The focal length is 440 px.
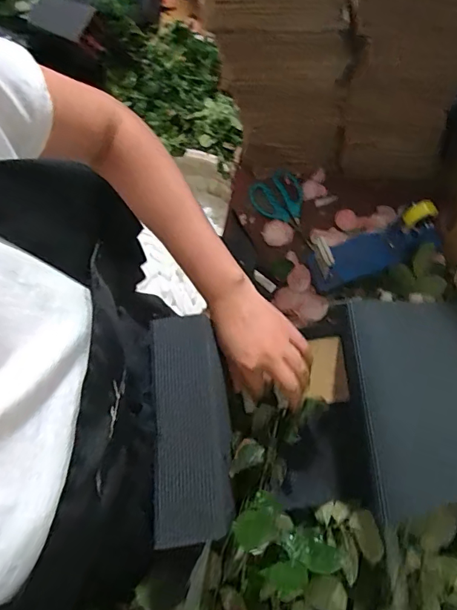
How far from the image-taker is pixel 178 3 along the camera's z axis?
183.2cm

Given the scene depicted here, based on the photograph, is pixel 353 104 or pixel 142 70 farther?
pixel 142 70

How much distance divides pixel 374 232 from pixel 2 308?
1.741 ft

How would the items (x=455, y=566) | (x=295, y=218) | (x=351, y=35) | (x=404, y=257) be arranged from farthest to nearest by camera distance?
(x=295, y=218) > (x=404, y=257) > (x=455, y=566) > (x=351, y=35)

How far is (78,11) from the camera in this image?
1544 mm

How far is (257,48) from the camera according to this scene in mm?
477

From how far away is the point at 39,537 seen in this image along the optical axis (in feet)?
0.844

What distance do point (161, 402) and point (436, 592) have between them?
0.364 metres

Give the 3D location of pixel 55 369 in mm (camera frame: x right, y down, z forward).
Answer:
(-91, 32, 275)

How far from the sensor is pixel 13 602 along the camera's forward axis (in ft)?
0.823

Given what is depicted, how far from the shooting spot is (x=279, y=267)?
670mm

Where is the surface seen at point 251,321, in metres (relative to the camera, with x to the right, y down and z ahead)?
(0.032, 0.015, 0.505)

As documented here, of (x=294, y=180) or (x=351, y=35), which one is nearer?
(x=351, y=35)

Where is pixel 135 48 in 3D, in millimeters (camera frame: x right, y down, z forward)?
(-324, -946, 1591)

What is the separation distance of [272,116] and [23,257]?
434mm

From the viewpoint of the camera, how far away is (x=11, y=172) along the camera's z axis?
10.64 inches

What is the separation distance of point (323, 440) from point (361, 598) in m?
0.167

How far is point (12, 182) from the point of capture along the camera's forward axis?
0.271 m

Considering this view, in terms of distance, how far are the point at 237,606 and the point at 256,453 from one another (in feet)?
0.502

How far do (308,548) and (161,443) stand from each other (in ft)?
0.684

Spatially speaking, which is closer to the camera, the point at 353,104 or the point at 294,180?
the point at 353,104

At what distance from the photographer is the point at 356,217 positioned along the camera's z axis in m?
0.667

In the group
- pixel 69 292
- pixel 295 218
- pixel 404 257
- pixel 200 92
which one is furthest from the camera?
pixel 200 92
